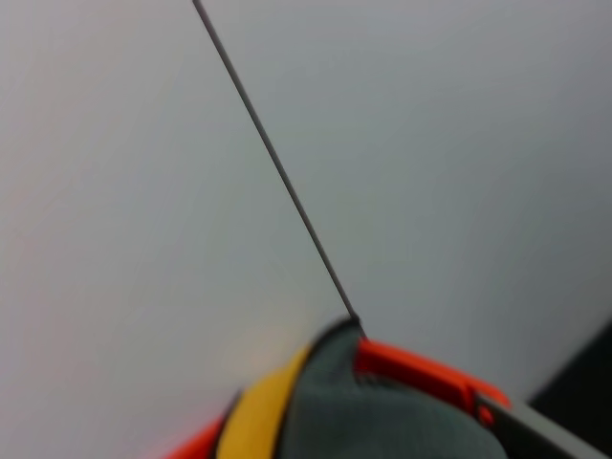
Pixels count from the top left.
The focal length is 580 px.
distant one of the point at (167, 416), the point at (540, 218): the point at (540, 218)
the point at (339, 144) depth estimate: 16 inches
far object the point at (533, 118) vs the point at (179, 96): the point at (533, 118)
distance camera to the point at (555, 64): 20 inches
